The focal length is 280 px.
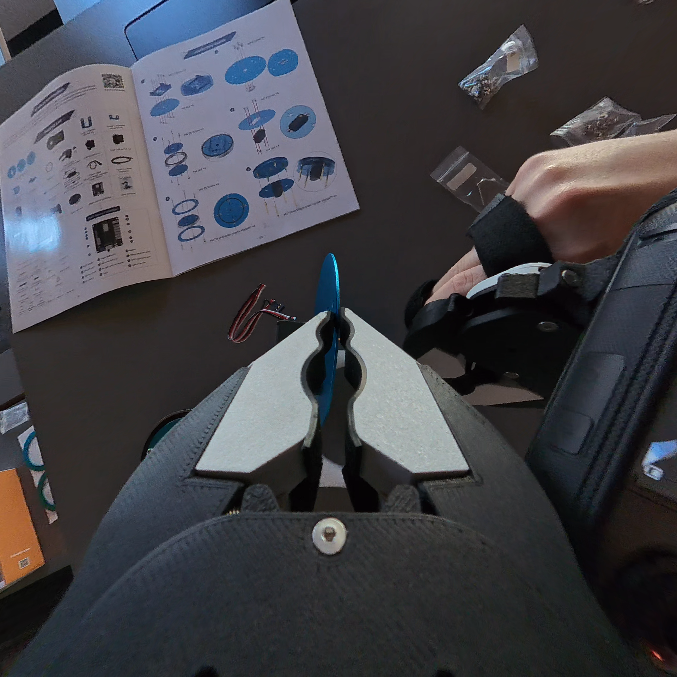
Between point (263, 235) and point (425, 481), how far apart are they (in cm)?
28.8

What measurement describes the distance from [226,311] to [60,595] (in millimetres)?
1321

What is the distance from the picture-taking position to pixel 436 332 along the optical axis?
13.1cm

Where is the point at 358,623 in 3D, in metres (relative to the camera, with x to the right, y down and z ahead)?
(0.003, 0.041, 0.041)

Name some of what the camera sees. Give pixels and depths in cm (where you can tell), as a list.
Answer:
- thin blue disc (328, 289)
- open instruction booklet (165, 165): 32.2 cm

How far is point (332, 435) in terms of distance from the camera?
0.26 meters

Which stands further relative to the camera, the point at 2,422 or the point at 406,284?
the point at 2,422

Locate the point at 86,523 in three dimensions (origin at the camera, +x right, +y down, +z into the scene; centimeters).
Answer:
(-24.9, 18.3, 28.1)

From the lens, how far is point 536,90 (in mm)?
272

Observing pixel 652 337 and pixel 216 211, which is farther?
pixel 216 211

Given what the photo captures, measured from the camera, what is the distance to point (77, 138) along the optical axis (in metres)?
0.33

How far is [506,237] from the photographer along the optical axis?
0.439 ft

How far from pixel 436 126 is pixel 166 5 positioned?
1.261 ft

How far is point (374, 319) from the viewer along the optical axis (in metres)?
0.27

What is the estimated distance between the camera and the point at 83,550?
0.911ft

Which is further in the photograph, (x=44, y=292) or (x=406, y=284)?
(x=44, y=292)

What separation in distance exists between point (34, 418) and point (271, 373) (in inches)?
15.01

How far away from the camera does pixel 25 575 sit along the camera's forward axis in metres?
0.74
